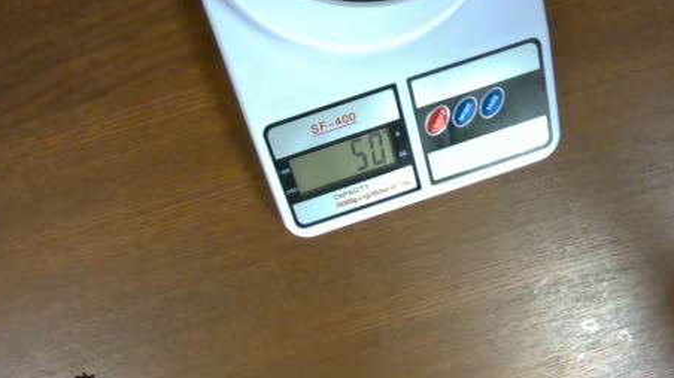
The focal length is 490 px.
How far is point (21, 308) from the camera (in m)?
0.267
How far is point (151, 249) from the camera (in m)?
0.265
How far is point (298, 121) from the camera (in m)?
0.233
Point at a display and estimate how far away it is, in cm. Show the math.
Pixel: (358, 157)
Edge pixels: (296, 177), (391, 144)
Apparent size = √((391 − 296)² + (177 − 144)²) = 101 px
Real size ≈ 5.1 cm
Depth = focal length × real size ÷ apparent size = 490 × 5.1 ÷ 101 = 24.7 cm
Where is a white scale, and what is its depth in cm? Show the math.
Pixel: (394, 84)
Edge pixels: (242, 108), (544, 8)
Apparent size = √((544 − 242)² + (108 − 8)²) = 318 px
Real size ≈ 15.2 cm
Depth = focal length × real size ÷ apparent size = 490 × 15.2 ÷ 318 = 23.4 cm
